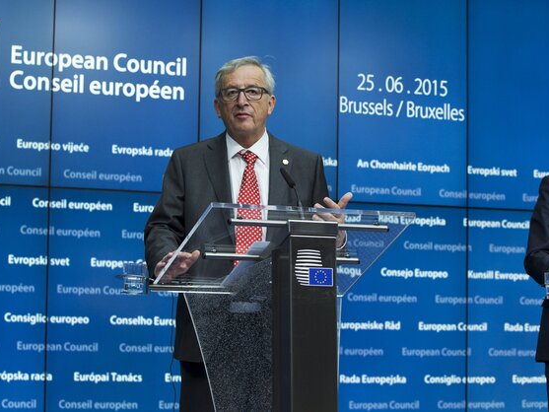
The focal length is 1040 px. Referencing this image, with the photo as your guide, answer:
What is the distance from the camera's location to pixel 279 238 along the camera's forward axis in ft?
8.91

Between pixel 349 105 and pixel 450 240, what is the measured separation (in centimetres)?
111

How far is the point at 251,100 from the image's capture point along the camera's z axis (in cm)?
375

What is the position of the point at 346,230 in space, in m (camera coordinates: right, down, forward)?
(0.19, 0.06, 2.77)

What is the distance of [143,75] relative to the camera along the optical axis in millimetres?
6282

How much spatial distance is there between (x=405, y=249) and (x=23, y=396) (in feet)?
8.29

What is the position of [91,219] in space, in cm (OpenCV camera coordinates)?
(-108, 8, 613)

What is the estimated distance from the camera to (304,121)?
6540mm

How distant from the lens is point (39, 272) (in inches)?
236

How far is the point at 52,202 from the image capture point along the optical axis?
6069 mm

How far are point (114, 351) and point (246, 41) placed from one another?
2068mm

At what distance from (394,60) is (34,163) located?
7.88 feet

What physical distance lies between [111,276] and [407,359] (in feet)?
6.43

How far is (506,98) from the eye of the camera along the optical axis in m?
6.94

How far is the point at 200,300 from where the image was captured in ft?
9.70

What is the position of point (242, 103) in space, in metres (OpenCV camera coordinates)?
(-0.11, -0.37, 3.73)

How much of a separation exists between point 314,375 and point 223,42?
410 centimetres

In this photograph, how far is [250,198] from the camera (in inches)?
139
